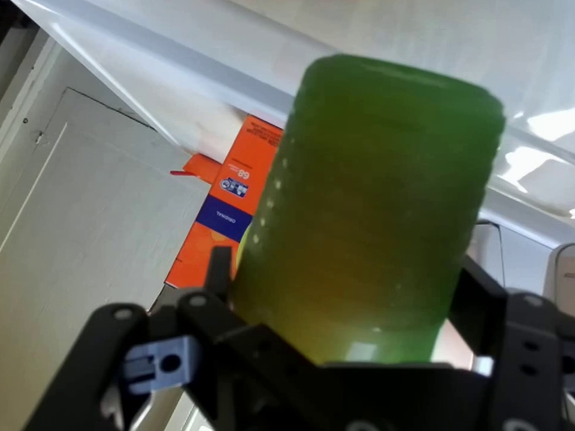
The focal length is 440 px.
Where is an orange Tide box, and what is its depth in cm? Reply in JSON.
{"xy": [224, 217], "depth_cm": 41.9}
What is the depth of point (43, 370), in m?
1.421
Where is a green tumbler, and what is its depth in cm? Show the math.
Location: (357, 235)
Edge pixels: (266, 184), (466, 245)
Span in the image = √((466 − 266)² + (245 − 184)²) = 209 px
True span ≈ 6.3 cm
Distance = focal length × true span ÷ span in the image = 440 × 6.3 ÷ 209 = 13.3 cm
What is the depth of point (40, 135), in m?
1.420
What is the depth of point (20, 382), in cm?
142.7
